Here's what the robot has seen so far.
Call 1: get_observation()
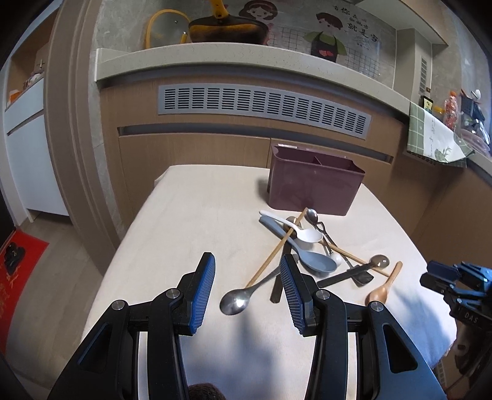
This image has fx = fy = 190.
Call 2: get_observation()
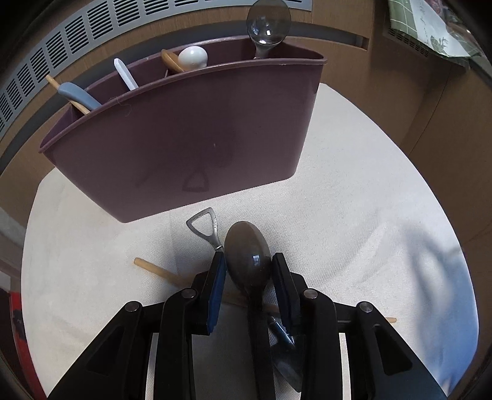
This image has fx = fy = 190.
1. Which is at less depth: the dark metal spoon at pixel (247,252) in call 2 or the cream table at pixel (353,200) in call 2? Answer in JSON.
{"answer": "dark metal spoon"}
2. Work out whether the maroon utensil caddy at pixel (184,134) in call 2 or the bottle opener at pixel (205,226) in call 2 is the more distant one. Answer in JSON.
{"answer": "bottle opener"}
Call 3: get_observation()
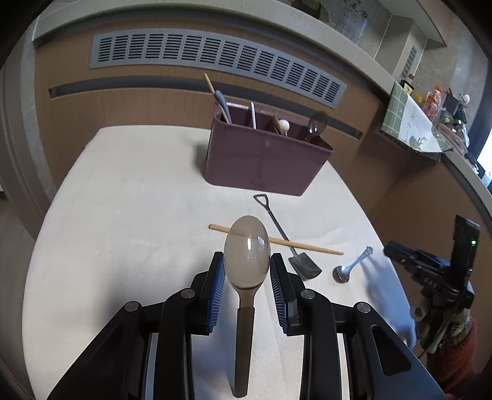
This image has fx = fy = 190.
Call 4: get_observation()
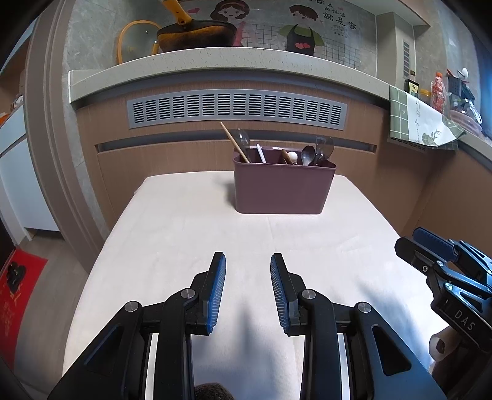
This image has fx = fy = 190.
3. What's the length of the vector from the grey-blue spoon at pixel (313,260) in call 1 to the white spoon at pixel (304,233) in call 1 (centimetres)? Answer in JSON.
{"answer_cm": 5.1}
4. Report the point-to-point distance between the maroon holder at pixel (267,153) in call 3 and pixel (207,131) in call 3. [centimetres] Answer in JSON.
{"answer_cm": 21.0}
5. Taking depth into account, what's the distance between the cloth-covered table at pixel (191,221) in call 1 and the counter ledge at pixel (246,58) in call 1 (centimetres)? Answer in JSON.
{"answer_cm": 37.5}
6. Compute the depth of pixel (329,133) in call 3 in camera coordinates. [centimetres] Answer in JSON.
{"answer_cm": 46.7}
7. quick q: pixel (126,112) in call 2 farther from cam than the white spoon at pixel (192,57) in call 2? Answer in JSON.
{"answer": false}
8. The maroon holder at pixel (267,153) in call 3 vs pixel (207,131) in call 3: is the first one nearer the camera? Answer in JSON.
{"answer": true}
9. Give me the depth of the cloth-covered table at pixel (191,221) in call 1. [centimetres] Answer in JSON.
{"answer_cm": 31.4}
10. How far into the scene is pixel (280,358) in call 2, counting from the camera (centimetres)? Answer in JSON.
{"answer_cm": 9.2}
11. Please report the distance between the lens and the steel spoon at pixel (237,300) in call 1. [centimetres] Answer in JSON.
{"answer_cm": 20.6}
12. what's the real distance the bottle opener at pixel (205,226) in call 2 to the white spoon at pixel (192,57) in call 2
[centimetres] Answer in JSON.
{"answer_cm": 12.7}
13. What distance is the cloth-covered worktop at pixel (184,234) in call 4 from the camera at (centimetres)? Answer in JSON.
{"answer_cm": 30.9}
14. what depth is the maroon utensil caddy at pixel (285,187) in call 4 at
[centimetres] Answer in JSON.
{"answer_cm": 33.0}
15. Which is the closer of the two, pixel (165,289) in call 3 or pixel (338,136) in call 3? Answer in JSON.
{"answer": "pixel (165,289) in call 3"}
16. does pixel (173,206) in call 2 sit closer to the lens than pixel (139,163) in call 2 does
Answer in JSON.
{"answer": false}
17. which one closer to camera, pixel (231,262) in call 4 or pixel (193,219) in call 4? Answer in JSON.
{"answer": "pixel (231,262) in call 4"}
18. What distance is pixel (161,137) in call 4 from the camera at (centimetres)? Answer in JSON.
{"answer_cm": 44.7}
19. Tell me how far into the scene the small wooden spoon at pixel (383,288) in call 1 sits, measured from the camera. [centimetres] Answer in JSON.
{"answer_cm": 21.3}
